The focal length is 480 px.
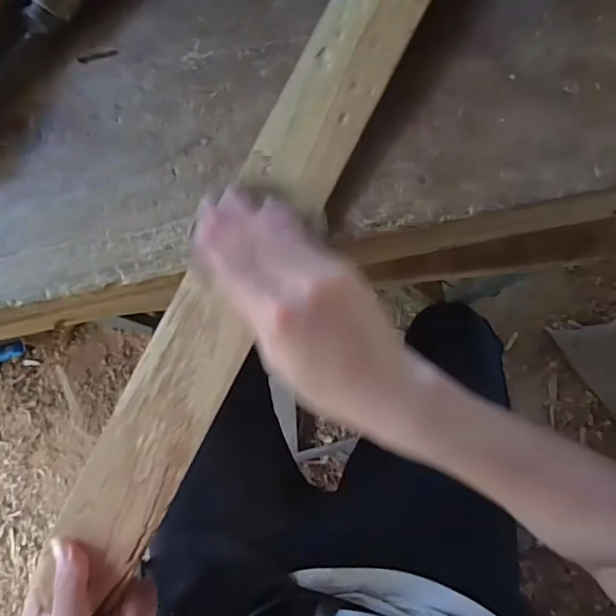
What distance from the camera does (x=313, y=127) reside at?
1.112 feet

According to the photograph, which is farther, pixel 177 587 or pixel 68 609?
pixel 177 587

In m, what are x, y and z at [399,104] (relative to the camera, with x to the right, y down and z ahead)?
(0.067, -0.150, 0.355)

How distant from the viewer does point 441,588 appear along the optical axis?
45.4cm

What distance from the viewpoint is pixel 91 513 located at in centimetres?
32.6

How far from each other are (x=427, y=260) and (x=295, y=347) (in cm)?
21.2

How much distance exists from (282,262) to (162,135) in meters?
0.14

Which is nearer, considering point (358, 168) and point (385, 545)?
point (358, 168)

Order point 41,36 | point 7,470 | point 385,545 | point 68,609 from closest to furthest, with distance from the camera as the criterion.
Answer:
point 68,609 < point 41,36 < point 385,545 < point 7,470

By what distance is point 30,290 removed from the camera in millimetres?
336

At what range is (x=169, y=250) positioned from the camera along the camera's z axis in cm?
34.2

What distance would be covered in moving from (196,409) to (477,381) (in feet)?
1.60

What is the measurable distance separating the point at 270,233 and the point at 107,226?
0.12 metres

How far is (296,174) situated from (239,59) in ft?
0.35

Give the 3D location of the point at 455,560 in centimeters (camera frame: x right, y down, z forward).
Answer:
(16.1, 27.7, 53.4)

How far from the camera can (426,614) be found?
43.6 cm

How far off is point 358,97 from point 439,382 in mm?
203

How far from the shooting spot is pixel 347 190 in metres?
0.34

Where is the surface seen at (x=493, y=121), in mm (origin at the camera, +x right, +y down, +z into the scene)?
(138, -139, 359)

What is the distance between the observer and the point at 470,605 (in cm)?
45.1

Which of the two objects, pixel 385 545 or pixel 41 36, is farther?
pixel 385 545

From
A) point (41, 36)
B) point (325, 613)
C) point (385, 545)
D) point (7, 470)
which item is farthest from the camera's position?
point (7, 470)

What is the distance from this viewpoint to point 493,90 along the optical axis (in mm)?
363
